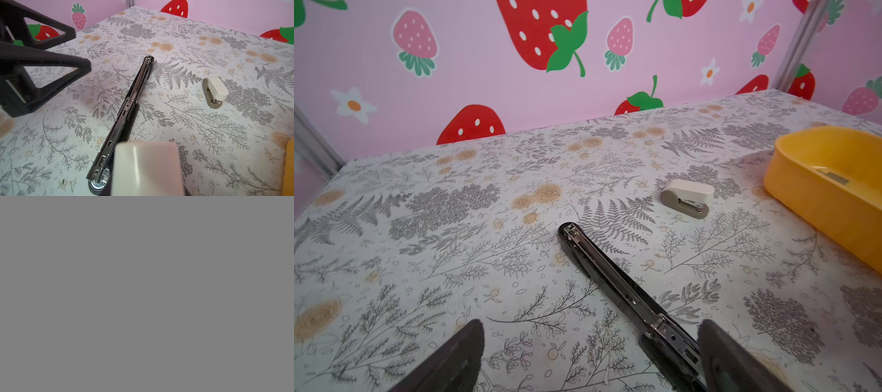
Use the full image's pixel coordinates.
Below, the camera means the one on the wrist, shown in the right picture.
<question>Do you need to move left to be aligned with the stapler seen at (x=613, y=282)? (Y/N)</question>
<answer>N</answer>
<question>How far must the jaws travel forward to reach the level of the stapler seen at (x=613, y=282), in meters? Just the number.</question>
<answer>0.099</answer>
